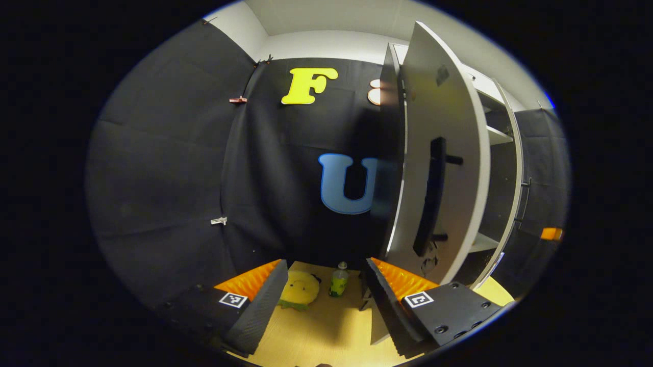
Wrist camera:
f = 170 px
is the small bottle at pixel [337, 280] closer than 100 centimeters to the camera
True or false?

true

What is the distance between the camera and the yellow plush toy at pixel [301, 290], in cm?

~44.2 centimeters

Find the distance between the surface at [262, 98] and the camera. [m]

~0.749 meters

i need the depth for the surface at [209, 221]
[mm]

~623 millimeters

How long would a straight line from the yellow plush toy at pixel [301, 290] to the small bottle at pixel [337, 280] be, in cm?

~14.4 centimeters

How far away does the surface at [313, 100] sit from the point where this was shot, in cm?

~73.9 centimeters

